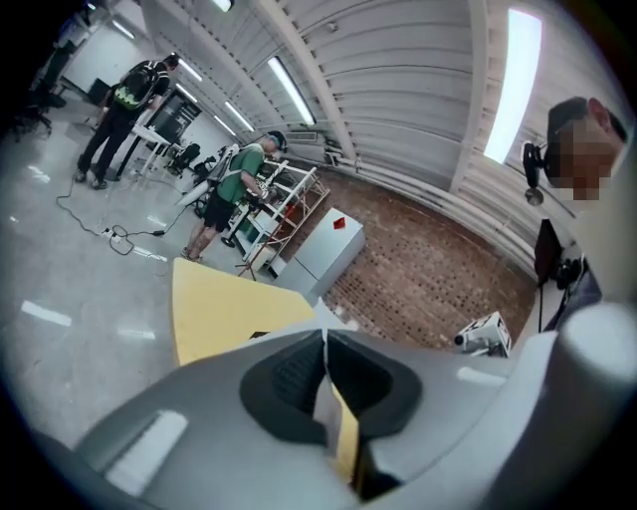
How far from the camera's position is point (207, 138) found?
11.574ft

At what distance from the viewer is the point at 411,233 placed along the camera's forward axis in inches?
79.30

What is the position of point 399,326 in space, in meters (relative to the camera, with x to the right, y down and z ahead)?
(0.997, 0.928, 1.729)

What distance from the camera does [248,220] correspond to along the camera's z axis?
3.052 meters

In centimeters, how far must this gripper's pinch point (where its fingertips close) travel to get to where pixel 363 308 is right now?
208.7

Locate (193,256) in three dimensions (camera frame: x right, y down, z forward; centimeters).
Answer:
(-141.9, 1.8, 136.1)

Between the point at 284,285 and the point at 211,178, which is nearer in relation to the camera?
the point at 211,178

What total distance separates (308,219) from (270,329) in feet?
8.723

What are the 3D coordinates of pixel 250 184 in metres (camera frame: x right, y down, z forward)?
(-0.681, -0.660, 1.264)

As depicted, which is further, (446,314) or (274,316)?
(446,314)

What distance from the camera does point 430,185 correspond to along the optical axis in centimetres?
163.7

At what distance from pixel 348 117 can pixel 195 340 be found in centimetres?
294.7

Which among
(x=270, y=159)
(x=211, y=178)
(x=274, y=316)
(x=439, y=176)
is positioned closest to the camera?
(x=274, y=316)

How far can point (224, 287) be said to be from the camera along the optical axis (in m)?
0.398

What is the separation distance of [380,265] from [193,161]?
6405mm

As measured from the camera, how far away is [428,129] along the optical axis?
4.139ft

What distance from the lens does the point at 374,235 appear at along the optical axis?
2250mm

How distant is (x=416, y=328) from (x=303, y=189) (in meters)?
2.804

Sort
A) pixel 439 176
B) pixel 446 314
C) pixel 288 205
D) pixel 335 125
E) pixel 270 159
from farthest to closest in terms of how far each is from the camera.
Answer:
pixel 270 159, pixel 288 205, pixel 335 125, pixel 439 176, pixel 446 314

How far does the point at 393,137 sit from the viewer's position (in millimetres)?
1739

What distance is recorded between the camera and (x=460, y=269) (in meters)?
1.583

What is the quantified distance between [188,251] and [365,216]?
2528mm

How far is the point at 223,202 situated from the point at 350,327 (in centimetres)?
216.3

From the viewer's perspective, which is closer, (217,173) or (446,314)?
(217,173)

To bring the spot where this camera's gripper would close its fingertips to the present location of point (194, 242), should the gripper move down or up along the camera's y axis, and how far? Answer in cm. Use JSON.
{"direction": "up", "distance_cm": 19.1}

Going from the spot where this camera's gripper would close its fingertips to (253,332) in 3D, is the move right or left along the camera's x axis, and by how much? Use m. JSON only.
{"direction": "left", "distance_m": 0.185}

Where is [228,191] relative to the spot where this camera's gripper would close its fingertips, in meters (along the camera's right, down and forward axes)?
(-0.899, -0.651, 1.119)
